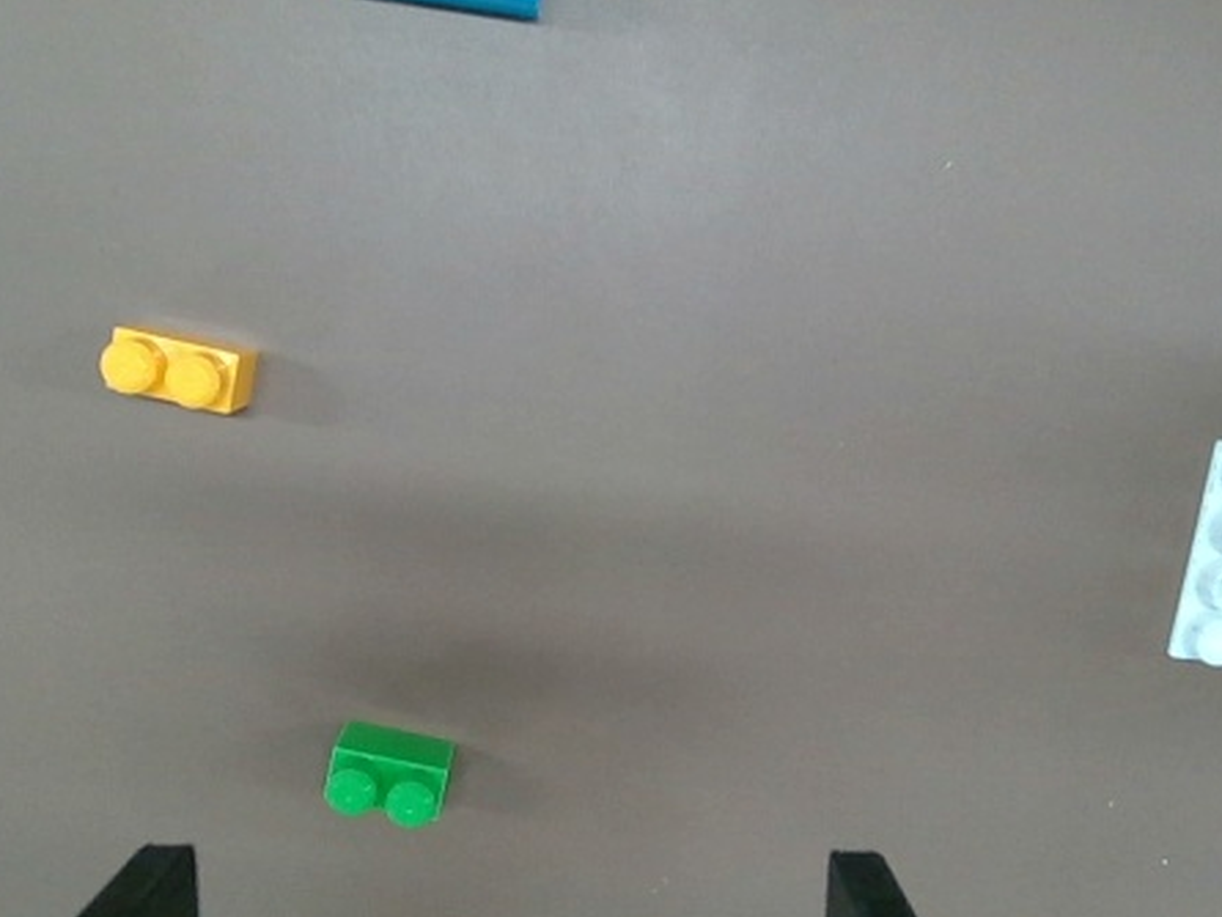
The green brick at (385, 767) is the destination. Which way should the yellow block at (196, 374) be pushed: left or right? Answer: Right.
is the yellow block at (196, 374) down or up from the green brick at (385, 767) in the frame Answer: Up.
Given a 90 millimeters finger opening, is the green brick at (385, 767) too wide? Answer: Nope.
